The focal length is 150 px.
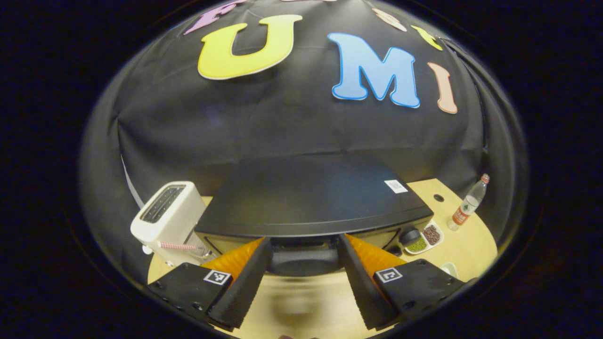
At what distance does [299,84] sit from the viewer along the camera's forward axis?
0.344m

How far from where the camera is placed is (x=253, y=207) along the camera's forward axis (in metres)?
0.199

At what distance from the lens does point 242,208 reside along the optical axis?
0.197m

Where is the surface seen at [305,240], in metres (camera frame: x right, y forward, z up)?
(0.004, 0.153, -0.087)

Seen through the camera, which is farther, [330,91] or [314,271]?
[330,91]

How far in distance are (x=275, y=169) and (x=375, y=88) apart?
15.92 inches

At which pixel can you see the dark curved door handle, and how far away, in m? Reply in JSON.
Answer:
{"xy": [304, 260], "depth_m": 0.130}

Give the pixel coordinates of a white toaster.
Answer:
(165, 218)

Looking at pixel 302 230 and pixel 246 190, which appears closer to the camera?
pixel 302 230

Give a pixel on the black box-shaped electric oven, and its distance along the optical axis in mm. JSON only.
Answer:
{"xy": [311, 197], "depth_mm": 216}

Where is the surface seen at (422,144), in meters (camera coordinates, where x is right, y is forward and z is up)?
(0.494, 0.465, 0.129)

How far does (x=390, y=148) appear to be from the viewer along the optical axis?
1.525 feet

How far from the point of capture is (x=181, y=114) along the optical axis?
0.331 m

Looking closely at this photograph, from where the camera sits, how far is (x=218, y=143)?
40.9cm

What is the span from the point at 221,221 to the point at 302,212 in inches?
4.38

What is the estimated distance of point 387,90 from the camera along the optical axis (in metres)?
0.356

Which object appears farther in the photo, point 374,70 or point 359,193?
point 374,70

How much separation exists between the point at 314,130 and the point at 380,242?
0.362 metres

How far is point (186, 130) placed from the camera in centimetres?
36.4
